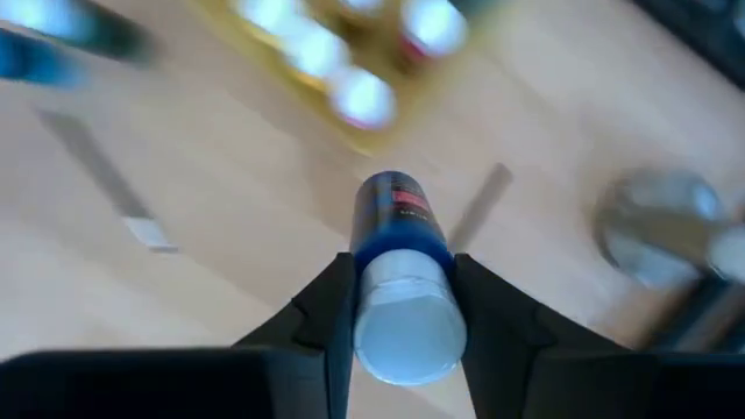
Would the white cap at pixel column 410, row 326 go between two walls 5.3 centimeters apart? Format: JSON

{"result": true}

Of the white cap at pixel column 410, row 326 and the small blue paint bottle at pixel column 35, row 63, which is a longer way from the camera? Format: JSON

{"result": "small blue paint bottle"}

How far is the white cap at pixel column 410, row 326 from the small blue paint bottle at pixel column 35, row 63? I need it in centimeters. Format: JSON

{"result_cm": 35}

